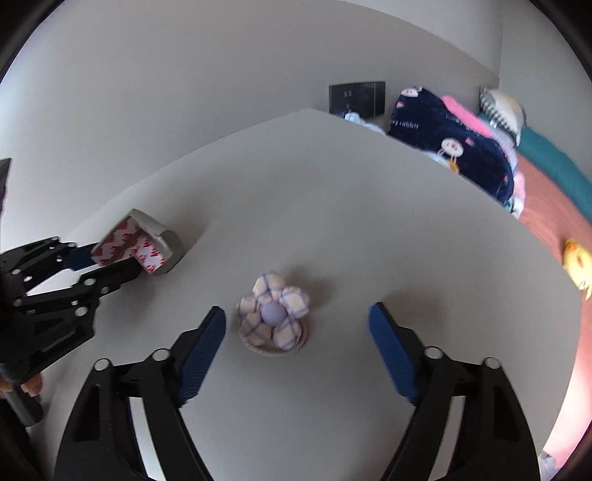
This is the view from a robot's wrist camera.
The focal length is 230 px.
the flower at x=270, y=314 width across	35 millimeters
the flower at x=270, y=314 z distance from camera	110 millimeters
